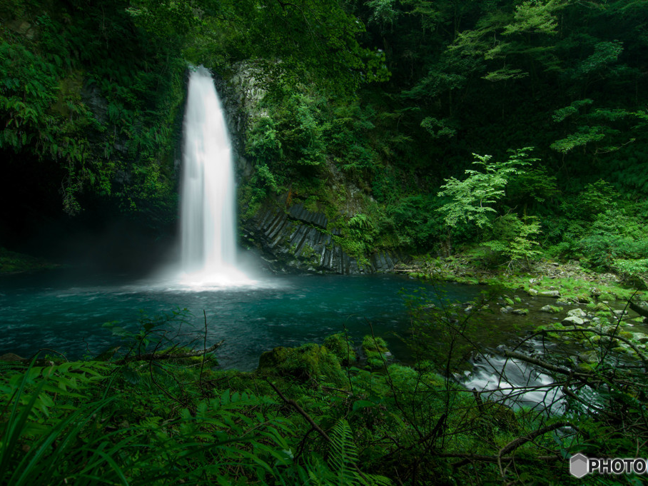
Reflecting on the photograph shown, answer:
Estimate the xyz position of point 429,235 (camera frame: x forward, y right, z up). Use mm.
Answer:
(13726, 5208, 388)

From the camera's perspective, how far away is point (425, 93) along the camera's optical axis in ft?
49.6

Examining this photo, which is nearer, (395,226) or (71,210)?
(71,210)

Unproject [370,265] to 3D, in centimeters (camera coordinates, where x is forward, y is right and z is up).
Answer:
(1275, 214, -103)

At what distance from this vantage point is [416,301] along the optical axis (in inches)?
94.8

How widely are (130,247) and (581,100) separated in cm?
2255

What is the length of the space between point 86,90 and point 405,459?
12.0 m

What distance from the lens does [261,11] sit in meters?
4.53

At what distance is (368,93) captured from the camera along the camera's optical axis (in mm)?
16071

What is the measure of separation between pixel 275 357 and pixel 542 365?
10.1 feet

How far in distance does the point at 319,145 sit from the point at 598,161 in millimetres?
12305

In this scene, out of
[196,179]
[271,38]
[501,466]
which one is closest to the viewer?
[501,466]

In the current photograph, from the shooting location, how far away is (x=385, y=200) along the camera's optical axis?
14.6 metres

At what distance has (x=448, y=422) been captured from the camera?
1.59 m

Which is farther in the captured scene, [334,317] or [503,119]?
[503,119]

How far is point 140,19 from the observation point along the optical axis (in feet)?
19.4

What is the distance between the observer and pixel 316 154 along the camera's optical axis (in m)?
12.5

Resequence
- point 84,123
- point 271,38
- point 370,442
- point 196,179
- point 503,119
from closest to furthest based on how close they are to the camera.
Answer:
point 370,442 → point 271,38 → point 84,123 → point 196,179 → point 503,119

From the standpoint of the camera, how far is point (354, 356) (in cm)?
409

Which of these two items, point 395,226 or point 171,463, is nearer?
point 171,463

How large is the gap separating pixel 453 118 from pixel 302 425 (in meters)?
17.8

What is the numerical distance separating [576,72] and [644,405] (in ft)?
57.4

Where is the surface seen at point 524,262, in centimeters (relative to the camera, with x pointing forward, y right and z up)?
(1092, 790, -78)
